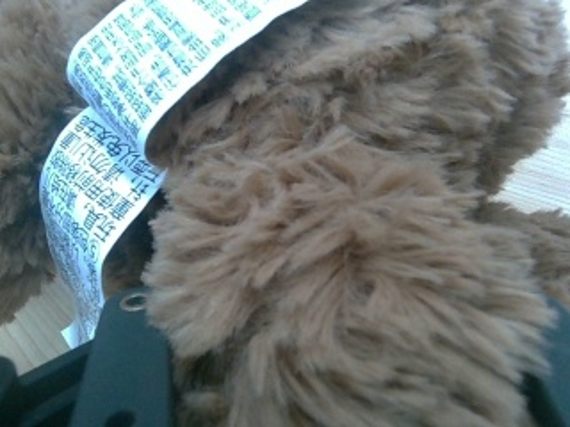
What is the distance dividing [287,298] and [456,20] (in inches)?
2.49

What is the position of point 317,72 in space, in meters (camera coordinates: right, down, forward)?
(0.007, -0.029, 0.078)

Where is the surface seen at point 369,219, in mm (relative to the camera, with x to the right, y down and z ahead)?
(15, 1, 70)

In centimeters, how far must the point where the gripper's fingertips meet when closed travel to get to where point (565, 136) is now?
17.1

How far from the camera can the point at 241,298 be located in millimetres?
68

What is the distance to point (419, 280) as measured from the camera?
65 mm

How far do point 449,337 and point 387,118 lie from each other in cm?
4.3

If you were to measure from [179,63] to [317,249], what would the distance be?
50 mm

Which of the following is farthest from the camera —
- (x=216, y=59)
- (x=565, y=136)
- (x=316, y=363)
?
(x=565, y=136)

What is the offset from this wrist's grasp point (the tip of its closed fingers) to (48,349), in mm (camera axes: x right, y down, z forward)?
(-110, 54, 55)

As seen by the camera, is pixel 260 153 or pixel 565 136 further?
pixel 565 136

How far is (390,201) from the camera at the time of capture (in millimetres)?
71

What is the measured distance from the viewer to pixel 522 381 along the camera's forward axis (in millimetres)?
62

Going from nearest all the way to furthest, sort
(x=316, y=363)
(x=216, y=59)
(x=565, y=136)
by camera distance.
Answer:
(x=316, y=363)
(x=216, y=59)
(x=565, y=136)

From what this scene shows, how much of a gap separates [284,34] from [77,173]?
5.8 centimetres

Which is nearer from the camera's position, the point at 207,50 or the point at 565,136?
the point at 207,50

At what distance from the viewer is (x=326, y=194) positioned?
7.3cm

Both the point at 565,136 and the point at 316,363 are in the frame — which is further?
the point at 565,136

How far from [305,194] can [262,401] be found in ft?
0.119

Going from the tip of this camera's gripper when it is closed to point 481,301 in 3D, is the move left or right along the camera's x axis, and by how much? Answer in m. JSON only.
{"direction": "right", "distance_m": 0.026}

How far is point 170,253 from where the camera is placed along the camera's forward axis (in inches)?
2.92

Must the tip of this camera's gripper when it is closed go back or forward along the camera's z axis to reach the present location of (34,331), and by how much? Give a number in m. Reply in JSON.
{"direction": "forward", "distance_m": 0.064}

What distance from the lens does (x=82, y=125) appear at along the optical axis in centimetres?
9.6

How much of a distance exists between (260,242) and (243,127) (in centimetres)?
2.6

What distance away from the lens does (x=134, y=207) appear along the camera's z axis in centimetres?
8.9

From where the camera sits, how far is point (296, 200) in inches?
2.86

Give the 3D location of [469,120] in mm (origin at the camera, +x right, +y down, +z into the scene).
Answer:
(38, -19, 80)
